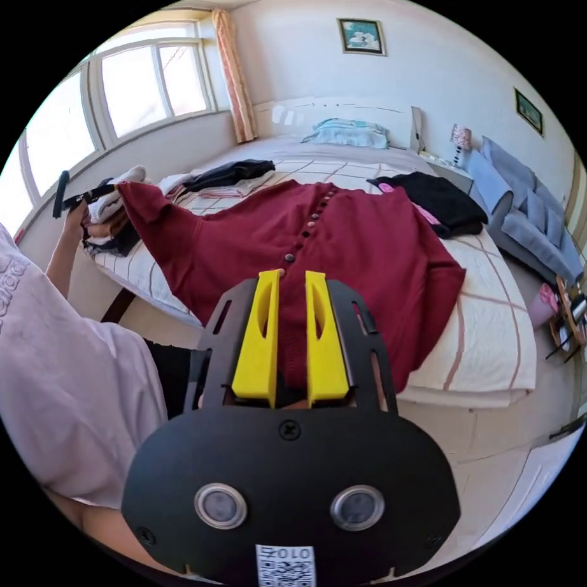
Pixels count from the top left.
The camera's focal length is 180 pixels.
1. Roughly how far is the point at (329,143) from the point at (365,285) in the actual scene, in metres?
1.668
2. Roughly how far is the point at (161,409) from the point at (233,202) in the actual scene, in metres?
0.627
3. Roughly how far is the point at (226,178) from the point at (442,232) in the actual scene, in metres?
0.701
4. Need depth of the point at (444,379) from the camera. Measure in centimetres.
21.0
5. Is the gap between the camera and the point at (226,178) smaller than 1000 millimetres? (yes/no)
yes
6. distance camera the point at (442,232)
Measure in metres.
0.347
